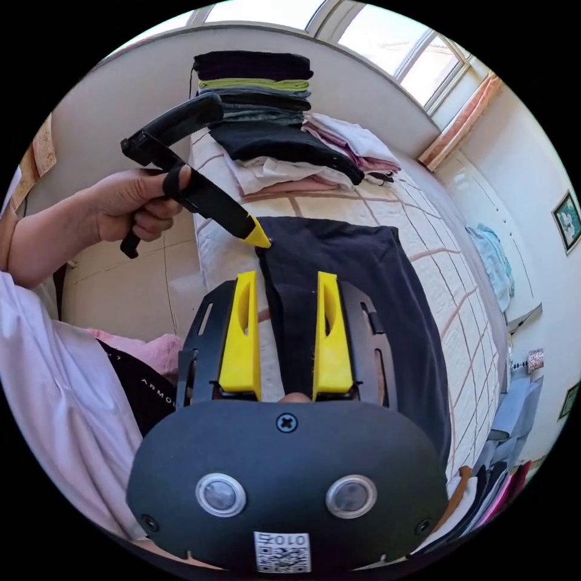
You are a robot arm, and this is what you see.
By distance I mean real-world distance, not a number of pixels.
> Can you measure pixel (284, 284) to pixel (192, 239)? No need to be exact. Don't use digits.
Eighty-four centimetres.
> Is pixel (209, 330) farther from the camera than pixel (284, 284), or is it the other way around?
Pixel (284, 284).
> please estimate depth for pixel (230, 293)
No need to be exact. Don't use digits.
Ten centimetres.
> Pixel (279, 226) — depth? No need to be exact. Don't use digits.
Twenty-four centimetres.
